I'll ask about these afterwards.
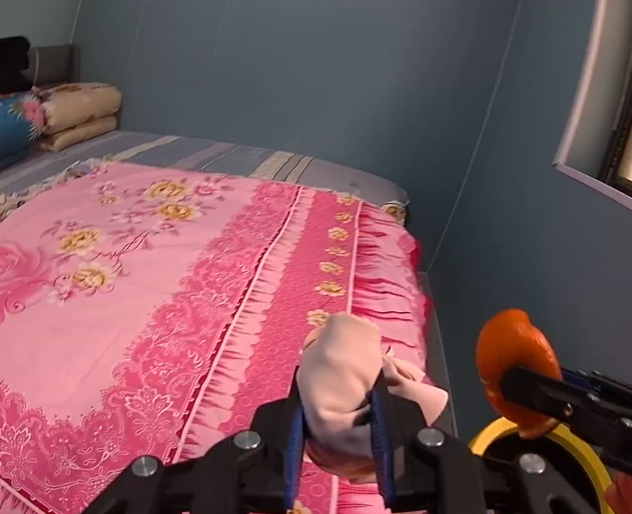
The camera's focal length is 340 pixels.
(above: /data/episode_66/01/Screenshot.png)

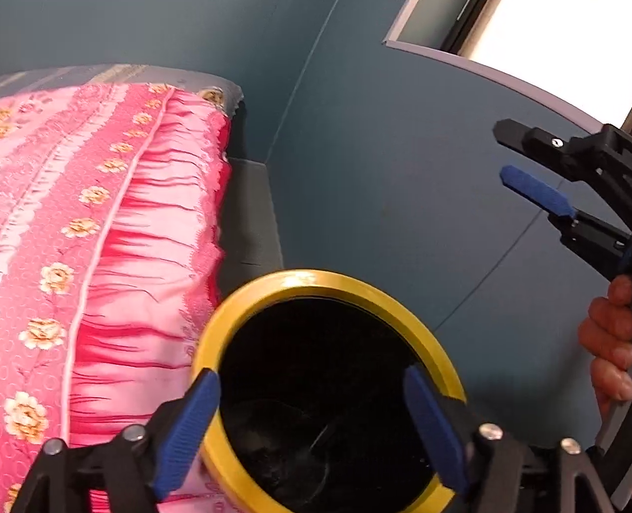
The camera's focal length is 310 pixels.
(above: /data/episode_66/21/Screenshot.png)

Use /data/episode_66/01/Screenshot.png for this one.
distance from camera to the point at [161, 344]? roughly 455 mm
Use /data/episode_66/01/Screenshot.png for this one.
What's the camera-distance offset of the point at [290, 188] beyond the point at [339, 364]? roughly 922 mm
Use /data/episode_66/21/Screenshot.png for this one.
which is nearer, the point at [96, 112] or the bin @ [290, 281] the bin @ [290, 281]
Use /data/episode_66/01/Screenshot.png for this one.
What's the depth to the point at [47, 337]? roughly 395 mm
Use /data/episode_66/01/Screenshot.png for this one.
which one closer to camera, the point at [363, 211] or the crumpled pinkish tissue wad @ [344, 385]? the crumpled pinkish tissue wad @ [344, 385]
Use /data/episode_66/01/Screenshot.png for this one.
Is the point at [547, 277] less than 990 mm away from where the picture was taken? yep
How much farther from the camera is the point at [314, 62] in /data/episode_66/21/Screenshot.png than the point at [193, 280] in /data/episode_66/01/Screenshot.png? 717 mm
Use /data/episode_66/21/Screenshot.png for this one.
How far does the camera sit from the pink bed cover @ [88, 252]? roughly 308 mm
